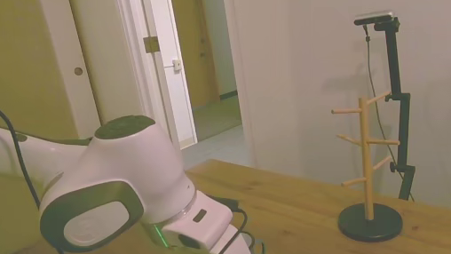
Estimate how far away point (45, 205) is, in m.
0.397
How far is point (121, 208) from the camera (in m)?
0.407
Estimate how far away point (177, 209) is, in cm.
45.9
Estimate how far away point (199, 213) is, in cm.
47.2
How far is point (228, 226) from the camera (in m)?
0.482
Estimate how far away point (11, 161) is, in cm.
44.5
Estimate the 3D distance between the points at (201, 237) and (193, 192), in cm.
6.6
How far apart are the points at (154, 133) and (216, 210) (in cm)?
13.6
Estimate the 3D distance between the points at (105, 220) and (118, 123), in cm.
11.9
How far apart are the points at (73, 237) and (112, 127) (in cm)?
13.2
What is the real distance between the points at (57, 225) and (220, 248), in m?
0.194
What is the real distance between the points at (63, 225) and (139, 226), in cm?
17.9
